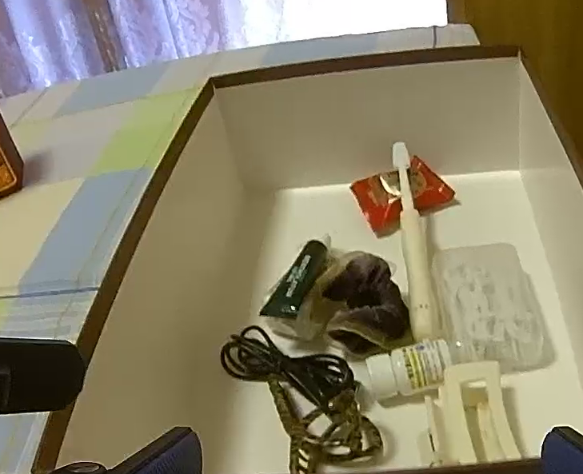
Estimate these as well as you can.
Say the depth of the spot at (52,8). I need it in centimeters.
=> 159.2
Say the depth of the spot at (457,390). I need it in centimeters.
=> 30.1
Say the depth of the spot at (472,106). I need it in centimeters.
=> 45.3
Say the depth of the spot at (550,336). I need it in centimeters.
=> 34.5
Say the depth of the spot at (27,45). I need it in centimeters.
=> 168.3
